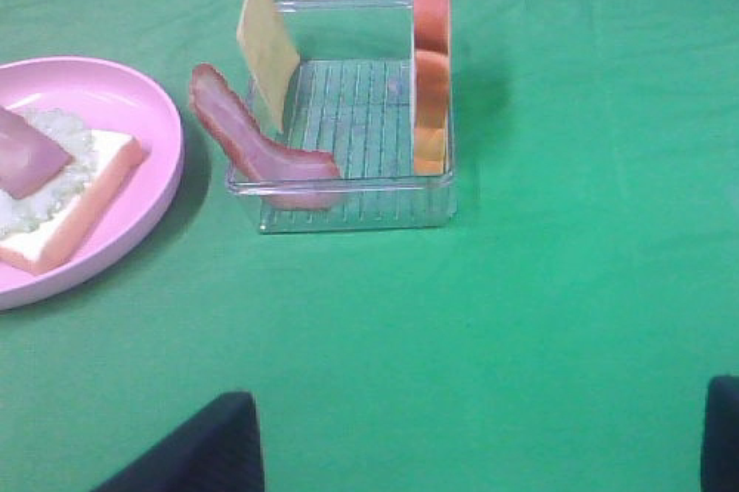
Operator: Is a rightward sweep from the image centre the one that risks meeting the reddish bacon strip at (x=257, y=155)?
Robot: No
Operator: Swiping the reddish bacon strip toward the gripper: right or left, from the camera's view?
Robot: Right
